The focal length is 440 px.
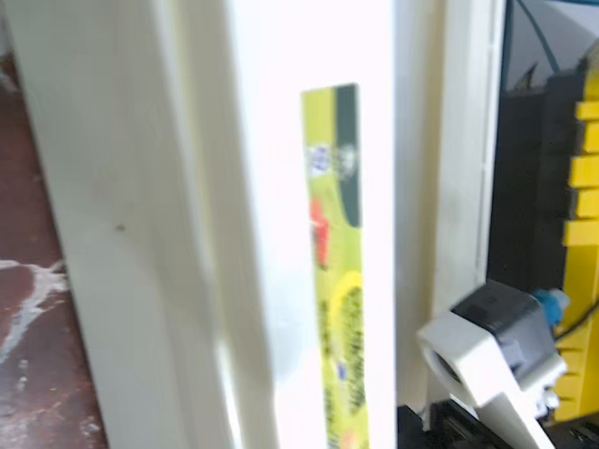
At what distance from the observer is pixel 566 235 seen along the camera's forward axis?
1.487ft

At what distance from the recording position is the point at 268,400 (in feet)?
0.367

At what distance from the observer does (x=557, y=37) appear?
583 mm

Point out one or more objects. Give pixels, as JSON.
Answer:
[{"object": "plastic wrap roll", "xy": [419, 105]}]

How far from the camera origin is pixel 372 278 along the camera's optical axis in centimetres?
15.2

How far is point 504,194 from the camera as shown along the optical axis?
47.7 centimetres

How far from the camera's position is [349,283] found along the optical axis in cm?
13.7

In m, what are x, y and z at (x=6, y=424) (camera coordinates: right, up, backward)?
(-0.101, -0.065, -0.136)

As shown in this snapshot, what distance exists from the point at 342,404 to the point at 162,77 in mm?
105

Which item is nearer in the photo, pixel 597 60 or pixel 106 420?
pixel 106 420

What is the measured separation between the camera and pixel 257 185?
0.098m

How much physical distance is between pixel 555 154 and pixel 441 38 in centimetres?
24.1

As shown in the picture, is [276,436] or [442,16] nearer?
[276,436]

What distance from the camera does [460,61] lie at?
0.261 meters

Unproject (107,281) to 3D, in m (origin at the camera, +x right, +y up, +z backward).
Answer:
(-0.063, -0.017, -0.136)

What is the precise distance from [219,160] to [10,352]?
0.105 metres

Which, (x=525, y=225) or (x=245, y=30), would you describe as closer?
(x=245, y=30)
